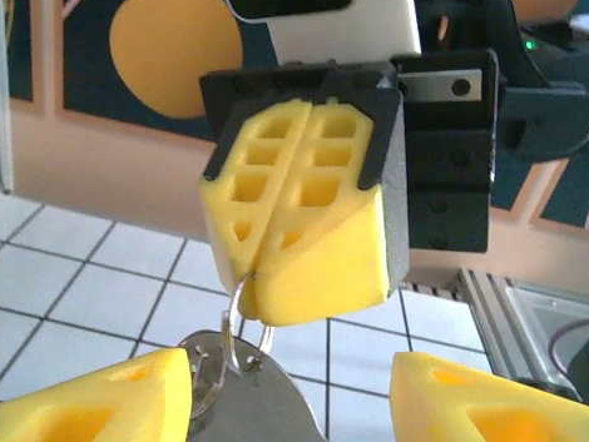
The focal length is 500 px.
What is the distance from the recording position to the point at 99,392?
7.4 cm

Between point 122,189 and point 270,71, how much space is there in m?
0.63

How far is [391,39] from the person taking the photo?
163mm

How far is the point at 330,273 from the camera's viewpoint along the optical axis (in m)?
0.12

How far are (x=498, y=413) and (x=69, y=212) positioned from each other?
2.243 feet

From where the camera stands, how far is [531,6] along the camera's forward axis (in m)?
0.58

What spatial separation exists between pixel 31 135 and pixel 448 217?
702mm

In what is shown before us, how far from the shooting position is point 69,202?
29.93 inches

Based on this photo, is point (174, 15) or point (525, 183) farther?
point (525, 183)

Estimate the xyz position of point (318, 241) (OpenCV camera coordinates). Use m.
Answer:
(0.005, 0.004, 0.113)

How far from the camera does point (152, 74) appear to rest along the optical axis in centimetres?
65.4

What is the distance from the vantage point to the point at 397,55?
16.6 cm

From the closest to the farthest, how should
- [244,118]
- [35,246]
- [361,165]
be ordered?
[361,165] → [244,118] → [35,246]

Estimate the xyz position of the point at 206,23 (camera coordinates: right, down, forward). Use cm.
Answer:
(-11.2, -25.2, 61.6)

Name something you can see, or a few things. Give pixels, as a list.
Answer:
- keyring (242, 323)

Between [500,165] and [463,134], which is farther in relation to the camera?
[500,165]

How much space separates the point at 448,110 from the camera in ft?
0.54

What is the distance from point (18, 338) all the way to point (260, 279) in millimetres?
464
